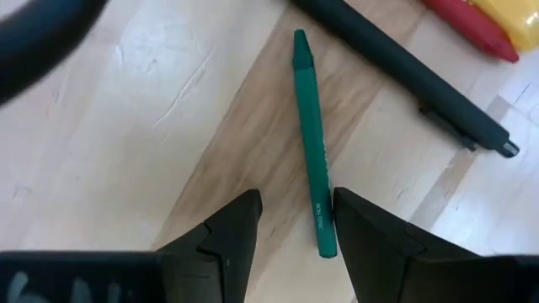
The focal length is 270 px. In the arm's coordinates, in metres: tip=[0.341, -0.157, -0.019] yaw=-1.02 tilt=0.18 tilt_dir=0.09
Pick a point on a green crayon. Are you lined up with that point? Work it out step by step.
Green crayon: pixel (312, 135)
Going straight down, the gripper lands at: (296, 201)
Gap right in the picture ≈ 0.002 m
Gap up in the picture ≈ 0.028 m
Picture right, in the arm's axes = (cos(yaw), sin(yaw)) = (cos(-1.02), sin(-1.02)) = (0.523, -0.852)
Picture up, in the arm's axes = (-sin(yaw), cos(yaw)) = (0.852, 0.523)
Move = gap right × picture right + gap up × picture up = 0.002 × (0.523, -0.852) + 0.028 × (0.852, 0.523) = (0.025, 0.013) m
Goal = tip + move = (0.341, -0.157) + (0.025, 0.013) = (0.366, -0.144) m
Length of the move = √(0.025² + 0.013²) = 0.028 m
Lined up (within 0.02 m)? 0.028 ≥ 0.02, so no
